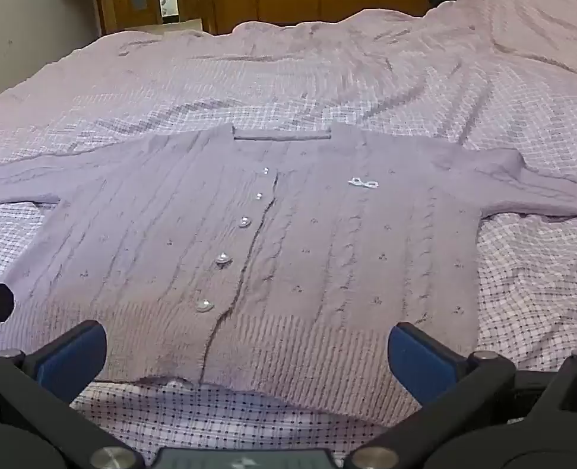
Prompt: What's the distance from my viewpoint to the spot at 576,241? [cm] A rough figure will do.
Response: 41 cm

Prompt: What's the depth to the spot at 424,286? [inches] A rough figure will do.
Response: 14 in

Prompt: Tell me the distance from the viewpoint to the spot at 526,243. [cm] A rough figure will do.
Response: 40 cm

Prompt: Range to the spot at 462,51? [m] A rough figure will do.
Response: 0.97 m

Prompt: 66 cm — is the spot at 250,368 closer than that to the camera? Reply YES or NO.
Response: YES

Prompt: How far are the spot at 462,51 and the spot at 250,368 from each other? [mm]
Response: 984 mm

